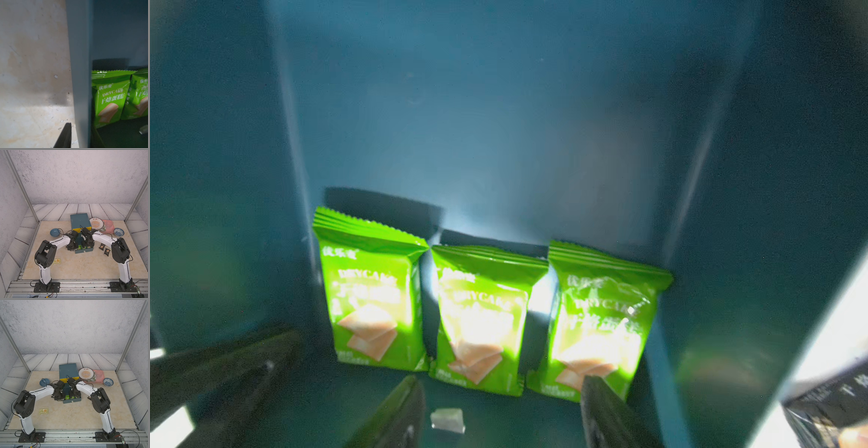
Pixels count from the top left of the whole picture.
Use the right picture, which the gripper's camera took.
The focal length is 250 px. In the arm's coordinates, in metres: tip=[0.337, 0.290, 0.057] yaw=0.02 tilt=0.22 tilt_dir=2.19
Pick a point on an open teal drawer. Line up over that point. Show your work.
Open teal drawer: pixel (499, 116)
Spot straight below the gripper: (521, 343)
Offset right in the image ~ -0.012 m
Offset up in the image ~ 0.088 m
Image right, in the arm's axes = (cos(yaw), sin(yaw)) = (cos(0.02), sin(0.02)) = (1.000, 0.020)
Image up, in the arm's axes = (-sin(yaw), cos(yaw)) = (-0.020, 1.000)
Move = offset right * image right + offset up * image up = -0.012 * (1.000, 0.020) + 0.088 * (-0.020, 1.000) = (-0.014, 0.088) m
New position = tip + move = (0.337, 0.290) + (-0.014, 0.088) = (0.323, 0.378) m
Distance to move = sqrt((-0.014)**2 + 0.088**2) = 0.089 m
Lined up already (within 0.02 m)? 0.089 >= 0.02, so no
